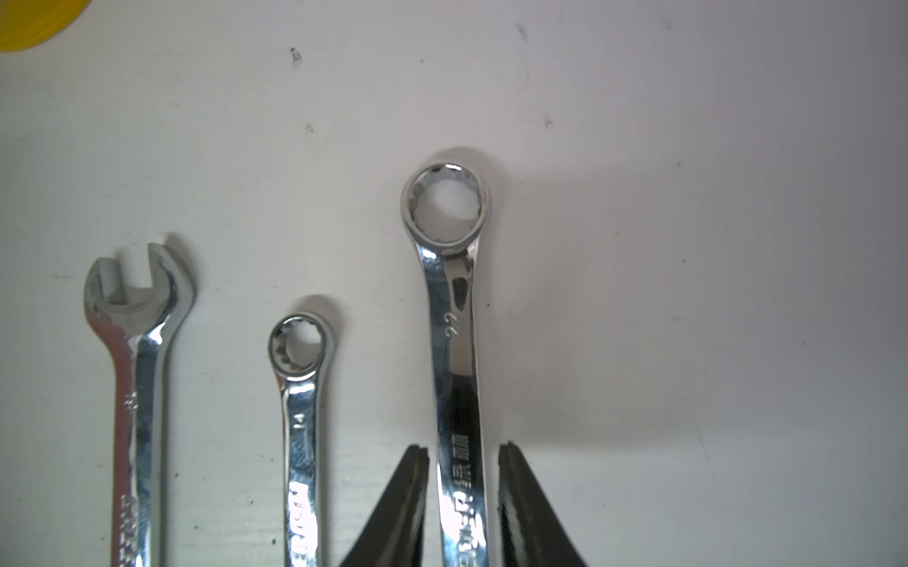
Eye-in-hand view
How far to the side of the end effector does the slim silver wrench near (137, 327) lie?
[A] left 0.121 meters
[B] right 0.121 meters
A
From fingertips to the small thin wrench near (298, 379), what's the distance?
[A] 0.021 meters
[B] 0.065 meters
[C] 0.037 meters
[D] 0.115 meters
B
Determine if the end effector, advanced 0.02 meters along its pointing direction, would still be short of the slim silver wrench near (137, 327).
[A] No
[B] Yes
B
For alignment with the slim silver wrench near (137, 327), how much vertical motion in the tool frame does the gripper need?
up 0.020 meters
